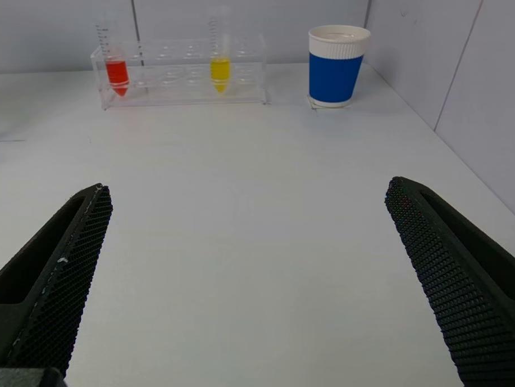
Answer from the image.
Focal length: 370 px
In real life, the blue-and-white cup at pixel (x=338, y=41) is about 10.8 cm long.
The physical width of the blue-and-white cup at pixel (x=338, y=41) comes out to 6.3 cm.
